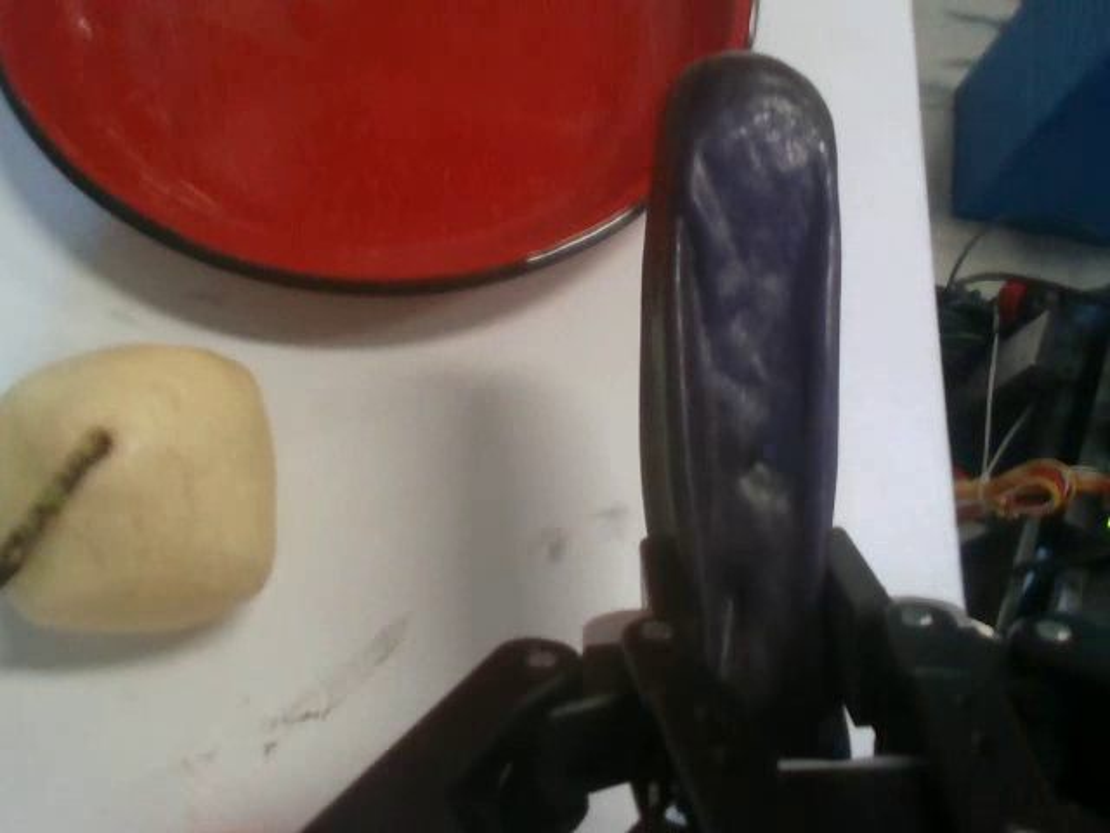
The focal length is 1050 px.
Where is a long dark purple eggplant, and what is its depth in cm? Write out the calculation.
Pixel: (741, 255)
Edges: (641, 381), (836, 384)
Size in pixels = √((836 - 641)² + (384 - 381)²) = 195 px
Actual size ≈ 3.2 cm
Depth = focal length · actual size / size in pixels = 1050 · 3.2 / 195 = 17.2 cm
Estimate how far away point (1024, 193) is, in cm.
100.7
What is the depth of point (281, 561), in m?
0.301
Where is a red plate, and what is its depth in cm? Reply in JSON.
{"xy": [321, 143], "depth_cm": 34.0}
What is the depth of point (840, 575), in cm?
16.3
